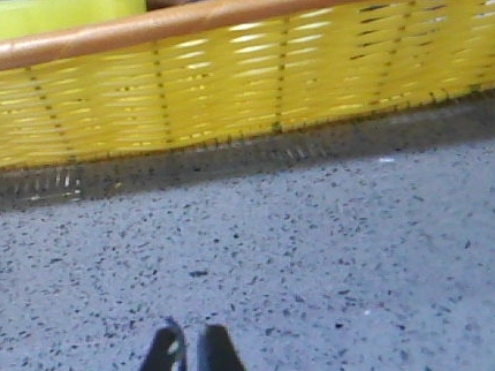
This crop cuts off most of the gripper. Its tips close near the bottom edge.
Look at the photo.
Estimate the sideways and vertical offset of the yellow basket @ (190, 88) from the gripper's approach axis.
0.4 centimetres right; 4.0 centimetres up.
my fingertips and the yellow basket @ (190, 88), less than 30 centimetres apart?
Yes.
